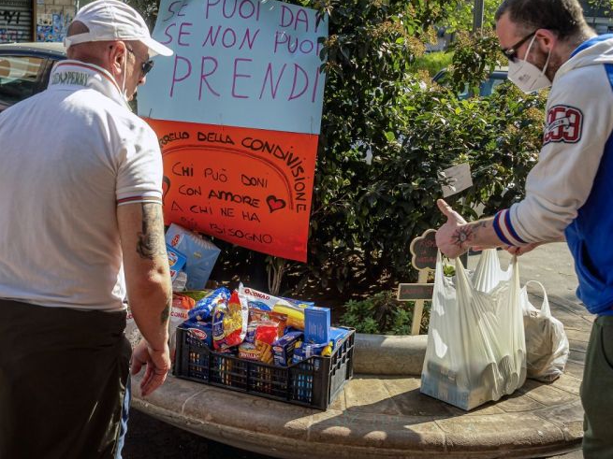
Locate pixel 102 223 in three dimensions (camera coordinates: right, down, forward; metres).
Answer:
(-0.52, -0.01, 2.23)

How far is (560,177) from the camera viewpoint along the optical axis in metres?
2.50

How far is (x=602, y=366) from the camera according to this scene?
2567mm

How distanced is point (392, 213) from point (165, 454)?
1.52m

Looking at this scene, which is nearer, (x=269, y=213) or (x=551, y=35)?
(x=551, y=35)

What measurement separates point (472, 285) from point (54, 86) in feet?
5.83

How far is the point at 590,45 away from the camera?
255cm

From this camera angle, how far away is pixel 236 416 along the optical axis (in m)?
3.22

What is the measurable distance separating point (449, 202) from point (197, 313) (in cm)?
144

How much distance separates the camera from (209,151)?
428 cm

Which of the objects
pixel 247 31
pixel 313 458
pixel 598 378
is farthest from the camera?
pixel 247 31

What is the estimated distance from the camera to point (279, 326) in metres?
3.39

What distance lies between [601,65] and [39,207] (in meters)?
1.57

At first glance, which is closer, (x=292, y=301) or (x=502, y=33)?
(x=502, y=33)

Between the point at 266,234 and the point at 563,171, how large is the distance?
201 centimetres

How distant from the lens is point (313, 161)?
4095mm

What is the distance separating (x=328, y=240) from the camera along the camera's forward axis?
4454 millimetres

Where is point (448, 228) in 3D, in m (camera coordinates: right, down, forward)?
(0.48, 0.00, 2.96)

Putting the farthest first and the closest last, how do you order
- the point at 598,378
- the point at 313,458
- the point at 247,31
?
the point at 247,31, the point at 313,458, the point at 598,378

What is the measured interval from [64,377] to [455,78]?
280 centimetres

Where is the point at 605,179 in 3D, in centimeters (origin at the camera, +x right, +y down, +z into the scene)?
(84, -14, 248)

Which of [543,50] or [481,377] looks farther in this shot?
[481,377]

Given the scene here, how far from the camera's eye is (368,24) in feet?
13.3
